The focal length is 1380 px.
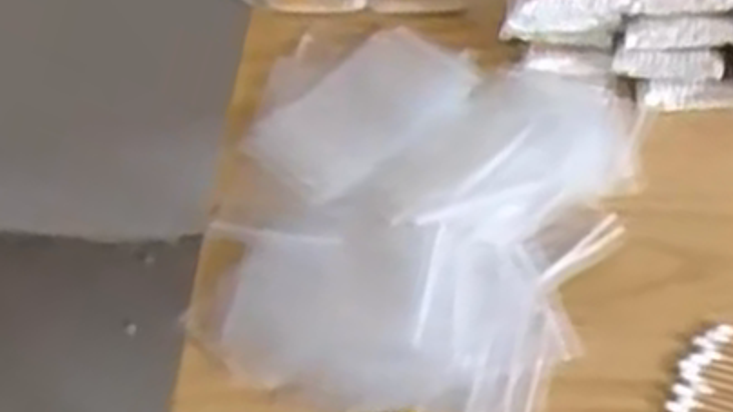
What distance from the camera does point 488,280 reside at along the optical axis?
0.640 metres

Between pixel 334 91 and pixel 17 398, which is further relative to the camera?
pixel 17 398

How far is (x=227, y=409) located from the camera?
62.1cm

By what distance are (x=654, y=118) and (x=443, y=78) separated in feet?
0.366

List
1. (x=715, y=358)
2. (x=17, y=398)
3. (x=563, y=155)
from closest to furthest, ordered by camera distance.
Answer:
1. (x=715, y=358)
2. (x=563, y=155)
3. (x=17, y=398)

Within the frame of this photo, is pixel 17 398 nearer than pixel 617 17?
No

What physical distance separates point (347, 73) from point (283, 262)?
0.125 metres

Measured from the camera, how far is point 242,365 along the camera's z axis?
0.634 meters

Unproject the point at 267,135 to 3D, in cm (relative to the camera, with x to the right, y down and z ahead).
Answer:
(-5.0, -3.6, 70.5)

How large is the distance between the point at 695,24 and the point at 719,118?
56 millimetres

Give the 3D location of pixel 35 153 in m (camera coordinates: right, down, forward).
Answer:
(-0.386, -0.062, 1.628)

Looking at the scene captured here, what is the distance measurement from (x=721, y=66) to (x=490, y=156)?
13.0 cm

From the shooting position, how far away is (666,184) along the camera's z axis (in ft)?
2.224

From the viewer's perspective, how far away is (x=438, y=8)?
75.2 centimetres

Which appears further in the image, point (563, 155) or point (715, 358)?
point (563, 155)

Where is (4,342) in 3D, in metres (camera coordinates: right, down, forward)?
(-0.314, 0.117, 1.222)

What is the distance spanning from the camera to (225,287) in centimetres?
65.8

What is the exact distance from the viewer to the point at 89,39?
159.9cm

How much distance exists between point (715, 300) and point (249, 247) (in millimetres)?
221

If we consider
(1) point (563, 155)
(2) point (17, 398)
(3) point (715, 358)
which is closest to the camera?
(3) point (715, 358)

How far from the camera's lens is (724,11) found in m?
0.670

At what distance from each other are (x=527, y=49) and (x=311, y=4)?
0.125m

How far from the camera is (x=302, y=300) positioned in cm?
64.2
